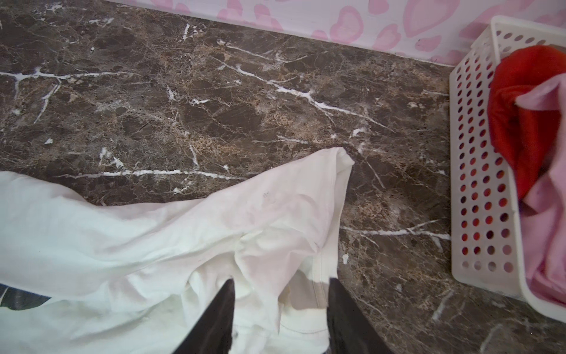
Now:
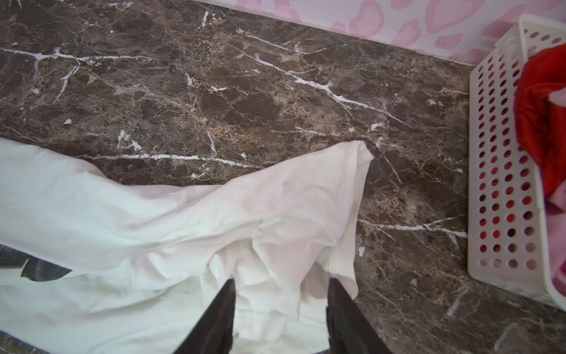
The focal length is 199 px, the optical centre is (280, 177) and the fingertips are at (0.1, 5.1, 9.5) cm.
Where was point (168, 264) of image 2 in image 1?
[147, 285]
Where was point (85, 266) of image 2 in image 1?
[64, 293]
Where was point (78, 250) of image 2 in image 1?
[56, 276]
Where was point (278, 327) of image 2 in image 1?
[260, 341]
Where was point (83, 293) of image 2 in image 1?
[64, 320]
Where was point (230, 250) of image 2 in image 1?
[210, 266]
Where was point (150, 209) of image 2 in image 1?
[128, 229]
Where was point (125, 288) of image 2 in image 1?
[107, 310]
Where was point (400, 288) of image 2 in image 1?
[385, 295]
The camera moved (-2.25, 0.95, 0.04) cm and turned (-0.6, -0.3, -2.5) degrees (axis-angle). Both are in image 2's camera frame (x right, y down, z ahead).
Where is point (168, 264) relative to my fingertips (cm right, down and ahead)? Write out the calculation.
Match in image 1: (147, 285)
Lens distortion: small
Corrected for the turn = (147, 285) rotated by (0.6, 0.3, 2.5) degrees = (145, 276)
Shift in x = 145 - 168 = -23 px
Pixels from centre = 145 - 280 = -135 px
Depth = (focal length · move right - pixels from centre · move ahead) / shift = (199 · (-2.25) - (-135) · 0.04) / (-23) = (-447.75 - (-5.4)) / (-23) = -442.35 / (-23) = 19.2 cm
Right of the camera ≈ -10.9 cm
Down from the camera ≈ 7.9 cm
Offset = (right, down, depth) - fingertips = (-10.9, 7.9, 19.2) - (0.1, 5.1, 9.5) = (-11.0, 2.8, 9.7) cm
Between the fingers? no
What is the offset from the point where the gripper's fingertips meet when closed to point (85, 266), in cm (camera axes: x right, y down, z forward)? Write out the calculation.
Match in image 1: (64, 293)
Lens distortion: small
Corrected for the turn = (64, 293) rotated by (0.6, 0.3, 2.5) degrees = (63, 280)
Shift in x = 63 - 85 = -22 px
Pixels from centre = 63 - 280 = -217 px
Depth = (focal length · move right - pixels from centre · move ahead) / shift = (199 · (-2.25) - (-217) · 0.04) / (-22) = (-447.75 - (-8.68)) / (-22) = -439.07 / (-22) = 20.0 cm
Right of the camera ≈ -19.7 cm
Down from the camera ≈ 8.4 cm
Offset = (right, down, depth) - fingertips = (-19.7, 8.4, 20.0) - (0.1, 5.1, 9.5) = (-19.8, 3.3, 10.5) cm
Between the fingers? no
